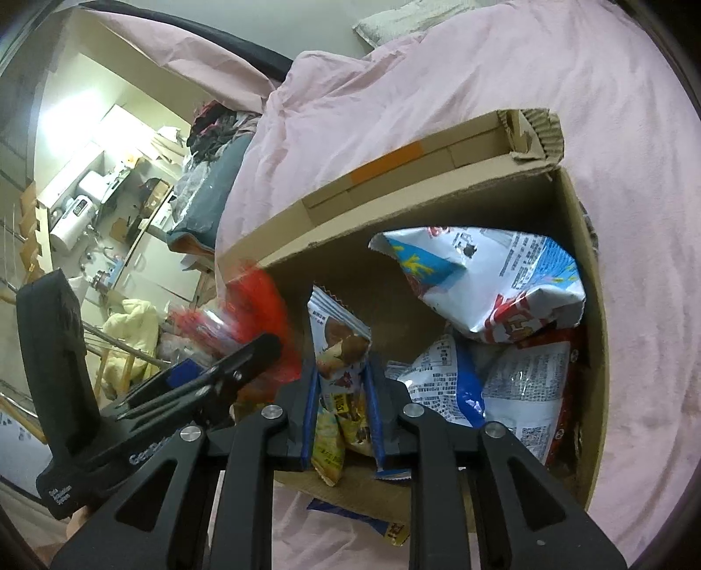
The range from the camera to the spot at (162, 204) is 2.286 m.
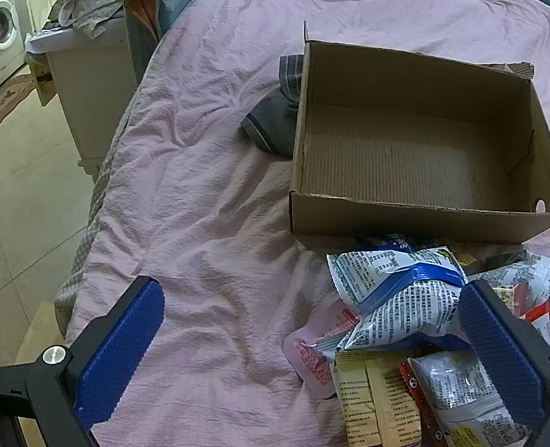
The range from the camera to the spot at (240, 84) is 0.538 m.
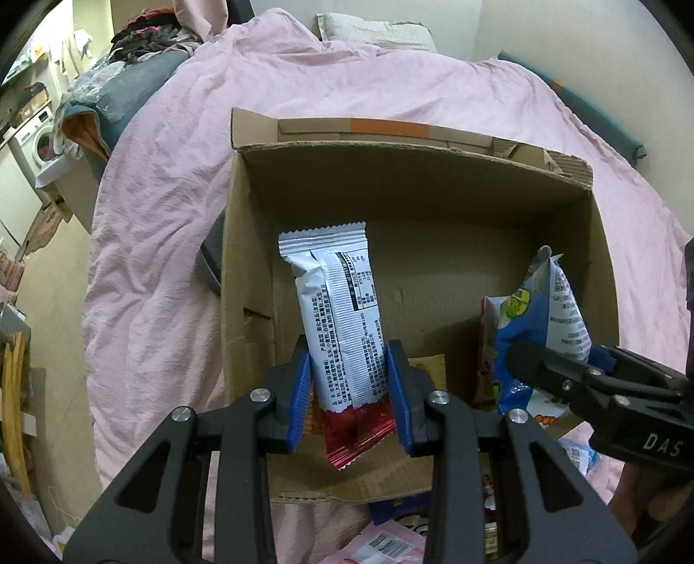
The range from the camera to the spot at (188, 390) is 0.183 m.
